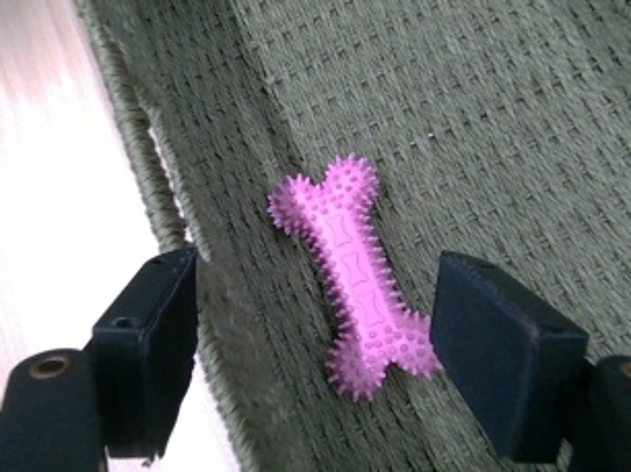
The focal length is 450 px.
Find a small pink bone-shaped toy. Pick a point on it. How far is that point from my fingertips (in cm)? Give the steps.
Where the fingertips would meet: pixel (307, 273), depth ≈ 11.2 cm
Small pink bone-shaped toy: pixel (355, 277), depth ≈ 21.5 cm
Ahead = object depth − fingertip depth = 21.5 − 11.2 = 10.3 cm
Right of the fingertips ≈ 3.2 cm
Down from the fingertips ≈ 0.8 cm
Straight-line distance = √(ahead² + right² + down²) = √(10.3² + 3.2² + 0.8²) = 10.8 cm
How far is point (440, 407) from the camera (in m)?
0.225
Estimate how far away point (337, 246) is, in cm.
22.0
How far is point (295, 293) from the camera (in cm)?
24.6
